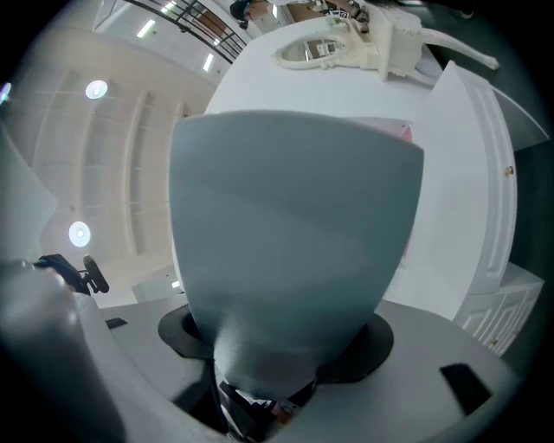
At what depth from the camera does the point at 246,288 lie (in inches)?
1.88

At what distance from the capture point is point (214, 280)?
0.05 meters

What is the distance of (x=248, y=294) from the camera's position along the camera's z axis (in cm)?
4.9

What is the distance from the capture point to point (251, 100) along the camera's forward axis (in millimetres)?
961

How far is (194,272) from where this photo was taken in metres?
0.05

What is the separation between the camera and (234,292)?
49 mm

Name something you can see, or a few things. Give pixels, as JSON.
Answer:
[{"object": "box", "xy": [294, 234]}]
